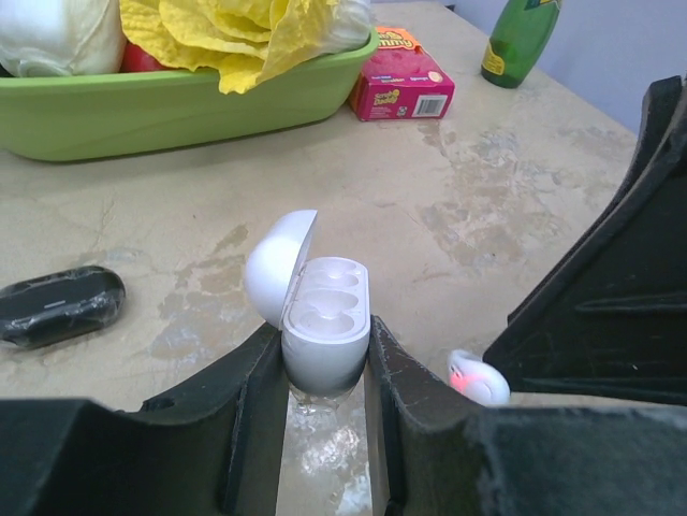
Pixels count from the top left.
The surface at (67,165) is at a depth of 32 cm.
distance from the surface at (189,108) to the surface at (204,427) is roughly 31 cm
The Euclidean distance from the surface at (67,165) to the surface at (322,370) measures 32 cm.
From the viewpoint of this photo, the surface at (223,152) is 37 cm away.
Taking depth into account, the surface at (324,239) and the surface at (250,241) are 6 cm apart.
As far as I can tell, the surface at (250,241) is 31 cm from the camera.
Along the camera's viewing axis, the surface at (322,370) is 11 cm out.
The surface at (204,427) appears at a camera distance of 6 cm.
